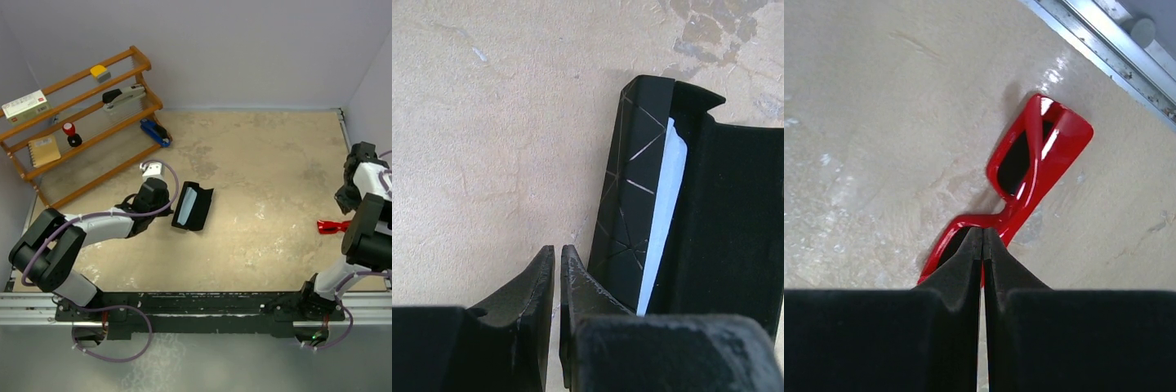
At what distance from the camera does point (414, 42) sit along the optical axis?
15.4 cm

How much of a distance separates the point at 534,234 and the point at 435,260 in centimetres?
5.2

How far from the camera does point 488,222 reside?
0.540 feet

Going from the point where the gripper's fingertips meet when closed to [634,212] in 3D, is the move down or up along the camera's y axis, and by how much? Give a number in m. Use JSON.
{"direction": "up", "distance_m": 0.018}

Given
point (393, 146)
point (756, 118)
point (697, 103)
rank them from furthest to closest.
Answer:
point (756, 118), point (697, 103), point (393, 146)

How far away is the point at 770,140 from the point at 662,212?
0.256 feet

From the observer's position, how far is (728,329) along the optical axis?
3.2cm

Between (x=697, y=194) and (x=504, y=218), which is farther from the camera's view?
(x=697, y=194)

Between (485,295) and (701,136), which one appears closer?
(485,295)

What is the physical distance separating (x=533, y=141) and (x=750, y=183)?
13.1cm

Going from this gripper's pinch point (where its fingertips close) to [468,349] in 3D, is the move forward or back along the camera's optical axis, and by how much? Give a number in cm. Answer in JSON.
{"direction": "back", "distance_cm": 11.5}

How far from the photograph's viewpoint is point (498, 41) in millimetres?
167

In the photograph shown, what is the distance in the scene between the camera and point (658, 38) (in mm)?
198

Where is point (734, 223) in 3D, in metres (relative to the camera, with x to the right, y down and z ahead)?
(0.088, 0.016, 0.194)

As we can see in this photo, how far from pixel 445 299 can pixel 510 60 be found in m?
0.130

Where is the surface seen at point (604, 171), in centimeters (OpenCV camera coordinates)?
(1.0, -1.4, 18.5)

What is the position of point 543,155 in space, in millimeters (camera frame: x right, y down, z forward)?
(-25, -22, 174)

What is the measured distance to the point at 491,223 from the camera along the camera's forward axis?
0.165 m

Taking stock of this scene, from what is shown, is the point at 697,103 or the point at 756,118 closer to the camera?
the point at 697,103

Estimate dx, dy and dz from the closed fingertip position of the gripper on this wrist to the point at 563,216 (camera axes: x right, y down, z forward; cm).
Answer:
(0.0, -1.5, 3.0)

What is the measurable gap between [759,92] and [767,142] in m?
0.050

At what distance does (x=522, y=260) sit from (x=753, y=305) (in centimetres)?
14.2

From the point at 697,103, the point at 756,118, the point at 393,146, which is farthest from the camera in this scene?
the point at 756,118

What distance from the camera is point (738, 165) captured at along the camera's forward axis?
19.5cm

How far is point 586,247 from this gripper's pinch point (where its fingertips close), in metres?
0.036

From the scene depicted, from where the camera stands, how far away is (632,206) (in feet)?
0.508

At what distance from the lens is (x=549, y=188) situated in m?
0.175
